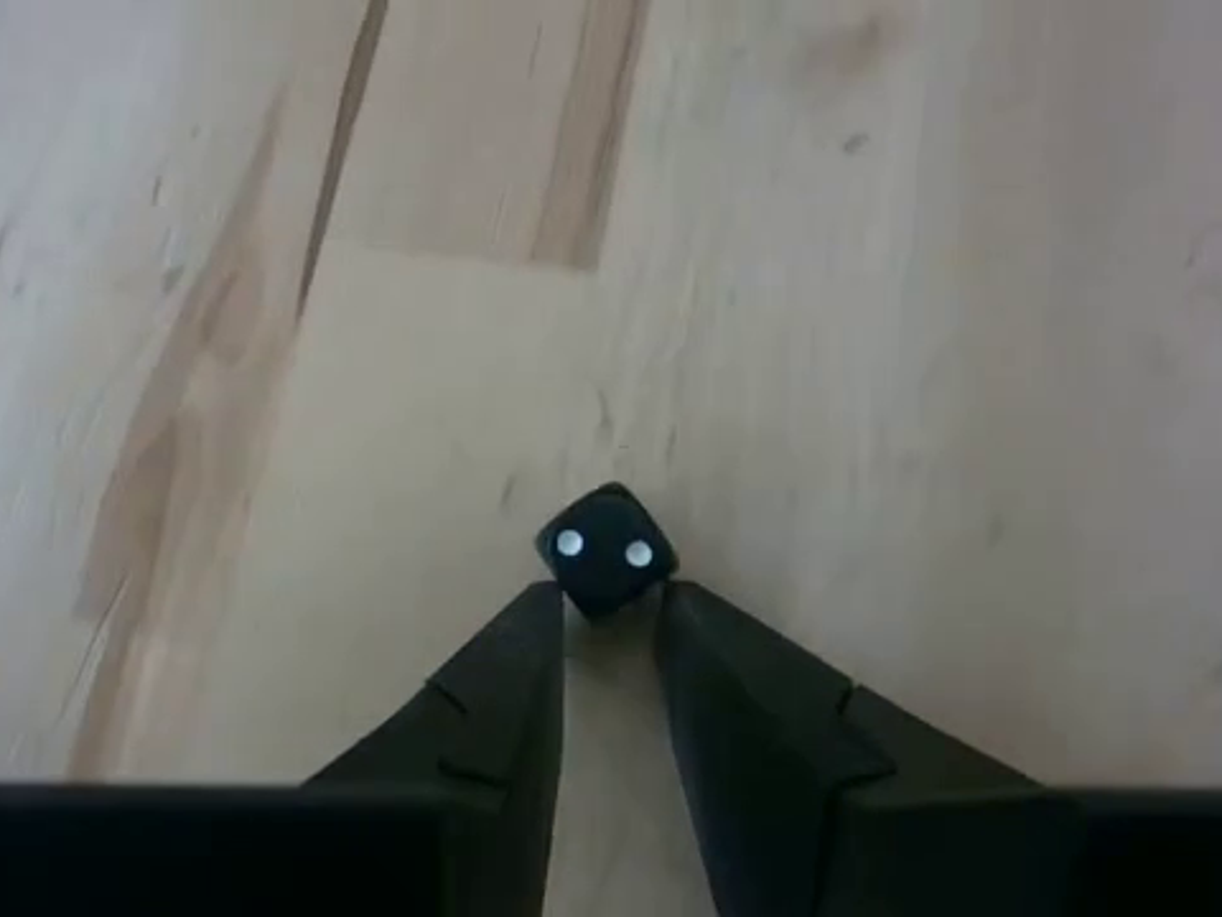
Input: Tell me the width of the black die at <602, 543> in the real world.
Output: 1.4 centimeters.
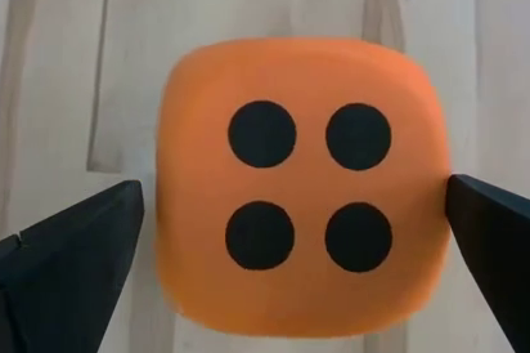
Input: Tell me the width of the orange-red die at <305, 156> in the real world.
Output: 7.3 centimeters.
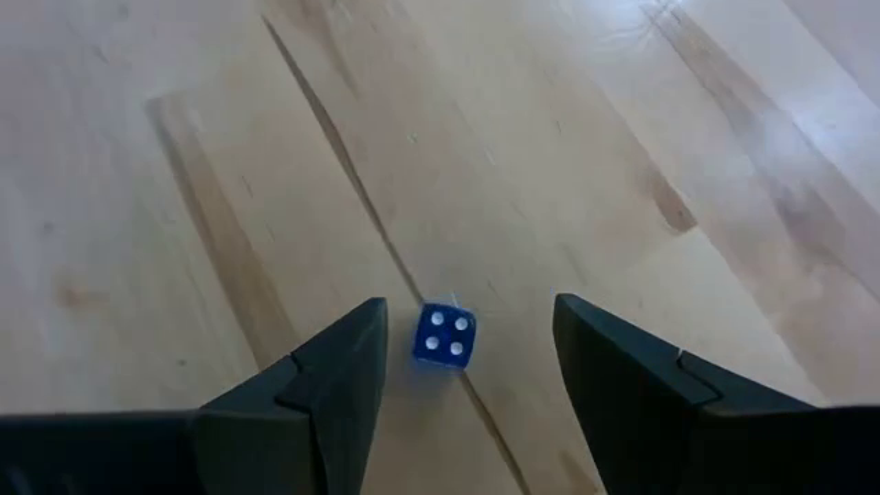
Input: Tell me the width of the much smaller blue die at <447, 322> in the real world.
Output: 1.4 centimeters.
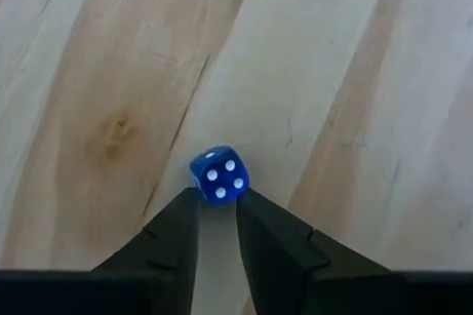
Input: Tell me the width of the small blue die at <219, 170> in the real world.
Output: 1.5 centimeters.
